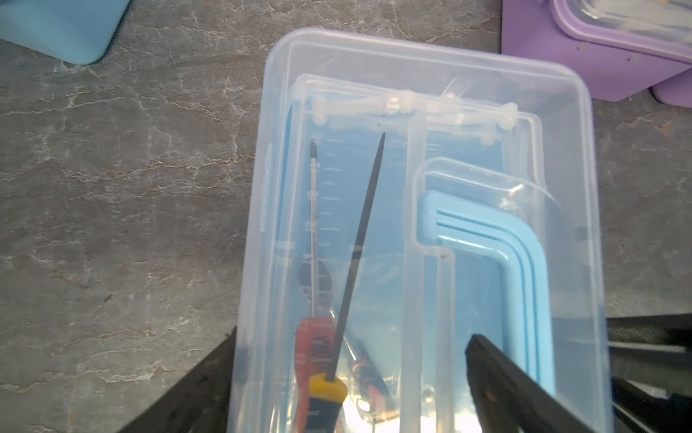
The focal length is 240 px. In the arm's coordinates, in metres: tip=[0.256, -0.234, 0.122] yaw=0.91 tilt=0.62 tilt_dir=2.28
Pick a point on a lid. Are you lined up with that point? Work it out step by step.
Lid: at (630, 24)
Going straight down, the gripper lands at: (328, 297)
Error right in the picture ≈ 0.208 m
Error up in the picture ≈ 0.186 m
Picture right, in the arm's axes = (cos(yaw), sin(yaw)) = (cos(0.91), sin(0.91)) = (0.614, 0.790)
Picture up, in the arm's axes = (-sin(yaw), cos(yaw)) = (-0.790, 0.614)
Move = error right * picture right + error up * picture up = 0.208 * (0.614, 0.790) + 0.186 * (-0.790, 0.614) = (-0.019, 0.279) m
Target = tip + move = (0.256, -0.234) + (-0.019, 0.279) = (0.237, 0.045) m
Distance to move = sqrt((-0.019)^2 + 0.279^2) = 0.280 m
Lined up (within 0.02 m)? 0.280 >= 0.02, so no
